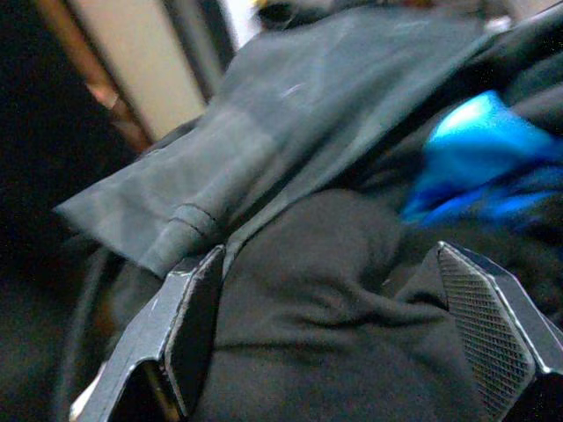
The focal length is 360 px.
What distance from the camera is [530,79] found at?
0.415 ft

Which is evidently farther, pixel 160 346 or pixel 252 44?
pixel 252 44

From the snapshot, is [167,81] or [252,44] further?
[167,81]

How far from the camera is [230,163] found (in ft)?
0.397

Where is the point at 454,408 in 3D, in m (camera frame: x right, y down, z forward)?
(0.041, 0.048, 0.087)

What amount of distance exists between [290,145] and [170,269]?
0.056 meters

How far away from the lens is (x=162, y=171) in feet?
0.413

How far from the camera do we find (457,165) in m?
0.124

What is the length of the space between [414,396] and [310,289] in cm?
3.8

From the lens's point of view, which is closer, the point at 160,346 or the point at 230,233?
the point at 160,346

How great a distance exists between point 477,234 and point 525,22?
7.9 centimetres

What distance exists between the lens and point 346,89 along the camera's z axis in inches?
4.85

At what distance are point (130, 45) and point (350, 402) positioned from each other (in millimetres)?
944

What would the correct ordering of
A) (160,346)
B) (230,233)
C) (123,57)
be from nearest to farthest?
1. (160,346)
2. (230,233)
3. (123,57)

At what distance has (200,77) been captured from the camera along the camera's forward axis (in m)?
0.838

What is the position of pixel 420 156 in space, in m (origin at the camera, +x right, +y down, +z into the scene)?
(0.047, -0.019, 0.126)

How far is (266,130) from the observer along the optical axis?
124 mm

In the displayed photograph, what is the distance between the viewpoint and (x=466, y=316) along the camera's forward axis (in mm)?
90

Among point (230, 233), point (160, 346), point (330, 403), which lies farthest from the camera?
point (230, 233)

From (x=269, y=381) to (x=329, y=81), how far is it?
0.099 meters

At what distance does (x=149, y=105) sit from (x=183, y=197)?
89.1cm

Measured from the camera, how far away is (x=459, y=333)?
94 millimetres

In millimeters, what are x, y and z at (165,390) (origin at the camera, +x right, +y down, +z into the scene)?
(-24, 36, 71)
